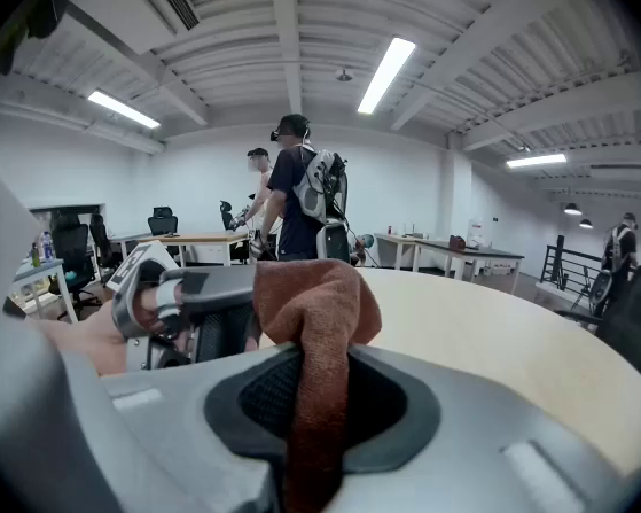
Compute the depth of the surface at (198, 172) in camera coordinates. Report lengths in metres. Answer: Approximately 2.776 m.
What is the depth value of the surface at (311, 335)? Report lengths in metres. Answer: Somewhere near 0.084 m.
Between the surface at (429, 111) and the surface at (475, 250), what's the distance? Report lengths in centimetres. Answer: 265.0 cm
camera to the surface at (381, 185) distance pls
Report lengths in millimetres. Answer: That's 2931 mm.
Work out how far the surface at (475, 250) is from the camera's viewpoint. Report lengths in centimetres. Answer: Depth: 140.2 cm.
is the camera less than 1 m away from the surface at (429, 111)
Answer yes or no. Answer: No.
